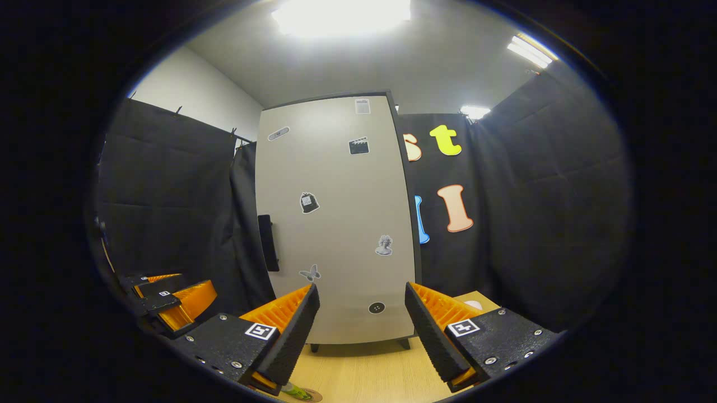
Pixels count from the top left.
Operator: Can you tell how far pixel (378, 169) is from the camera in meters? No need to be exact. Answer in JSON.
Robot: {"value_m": 0.40}
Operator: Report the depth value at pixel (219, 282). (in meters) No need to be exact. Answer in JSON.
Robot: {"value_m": 0.74}
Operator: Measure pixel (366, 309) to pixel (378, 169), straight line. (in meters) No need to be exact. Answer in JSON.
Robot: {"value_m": 0.39}
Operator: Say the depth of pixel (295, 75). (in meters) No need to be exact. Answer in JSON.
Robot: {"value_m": 1.65}
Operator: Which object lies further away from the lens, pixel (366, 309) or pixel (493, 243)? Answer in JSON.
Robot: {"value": "pixel (493, 243)"}
